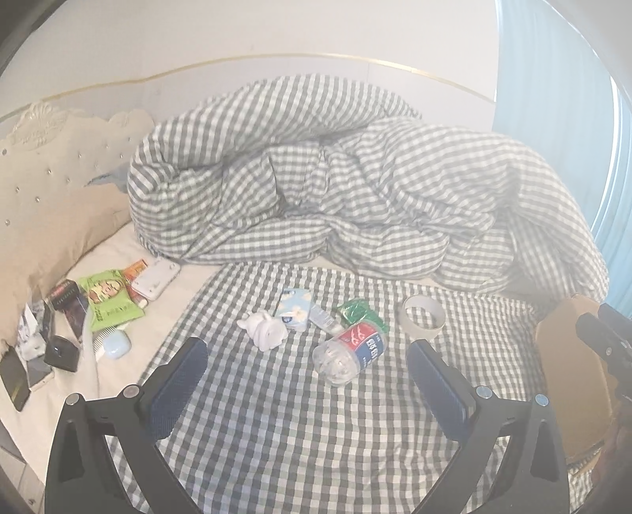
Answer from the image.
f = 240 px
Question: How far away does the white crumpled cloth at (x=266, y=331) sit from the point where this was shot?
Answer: It's roughly 0.325 m from the lens.

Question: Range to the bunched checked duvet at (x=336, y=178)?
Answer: 0.428 m or so.

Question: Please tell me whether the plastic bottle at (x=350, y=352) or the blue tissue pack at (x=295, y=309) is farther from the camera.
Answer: It's the blue tissue pack.

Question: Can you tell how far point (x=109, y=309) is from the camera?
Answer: Close to 0.301 m.

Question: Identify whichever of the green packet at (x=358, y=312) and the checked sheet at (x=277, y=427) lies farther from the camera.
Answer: The green packet.

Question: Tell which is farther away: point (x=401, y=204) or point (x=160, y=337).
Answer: point (x=401, y=204)

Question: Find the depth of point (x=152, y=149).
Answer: Somewhere near 0.282 m.

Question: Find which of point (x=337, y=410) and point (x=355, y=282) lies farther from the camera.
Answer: Looks like point (x=355, y=282).

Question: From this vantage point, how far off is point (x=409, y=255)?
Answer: The depth is 0.445 m.

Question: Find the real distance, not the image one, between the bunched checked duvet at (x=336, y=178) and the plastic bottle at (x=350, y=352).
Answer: Roughly 0.307 m in a straight line.

